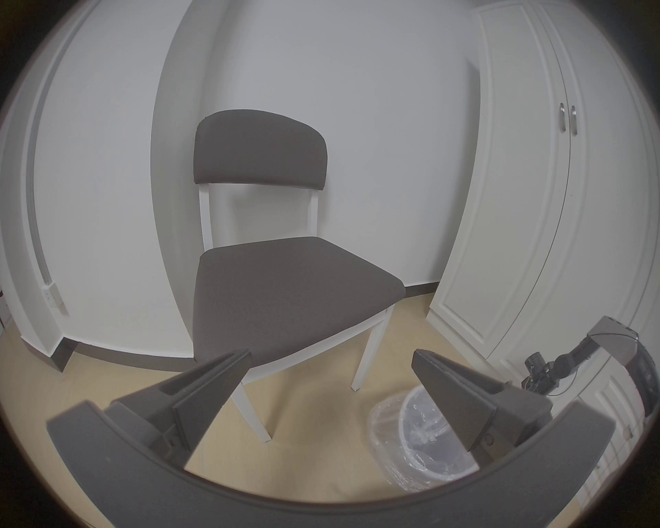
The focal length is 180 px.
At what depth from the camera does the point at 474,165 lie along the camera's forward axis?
56.4 centimetres

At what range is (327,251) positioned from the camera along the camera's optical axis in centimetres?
47.4

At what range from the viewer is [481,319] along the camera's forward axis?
1.948ft

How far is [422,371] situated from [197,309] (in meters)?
0.28

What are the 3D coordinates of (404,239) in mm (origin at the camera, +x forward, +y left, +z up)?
(889, -392, 134)

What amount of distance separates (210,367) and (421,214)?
100.4cm

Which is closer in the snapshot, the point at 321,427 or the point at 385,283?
the point at 385,283

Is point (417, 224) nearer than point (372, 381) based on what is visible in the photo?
No

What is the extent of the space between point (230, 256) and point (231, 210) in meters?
0.28

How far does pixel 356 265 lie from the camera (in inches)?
16.16

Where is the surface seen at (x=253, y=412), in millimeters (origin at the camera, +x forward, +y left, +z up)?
(247, 139, -265)

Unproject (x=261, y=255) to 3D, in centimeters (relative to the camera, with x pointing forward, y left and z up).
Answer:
(40.2, 16.3, 2.4)

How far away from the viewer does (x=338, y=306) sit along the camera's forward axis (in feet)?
0.88

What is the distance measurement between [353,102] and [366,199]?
39.7cm

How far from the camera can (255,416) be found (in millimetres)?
257

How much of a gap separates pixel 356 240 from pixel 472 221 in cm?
52.4

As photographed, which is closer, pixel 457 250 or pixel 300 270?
pixel 300 270

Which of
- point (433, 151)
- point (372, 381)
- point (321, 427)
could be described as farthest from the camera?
point (433, 151)

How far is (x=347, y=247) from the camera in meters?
0.81

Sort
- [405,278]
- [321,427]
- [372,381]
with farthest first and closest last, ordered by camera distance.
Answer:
[405,278]
[372,381]
[321,427]

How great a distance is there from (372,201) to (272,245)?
1.610ft

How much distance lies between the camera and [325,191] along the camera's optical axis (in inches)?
25.90

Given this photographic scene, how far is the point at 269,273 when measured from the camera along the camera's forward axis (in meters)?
0.33
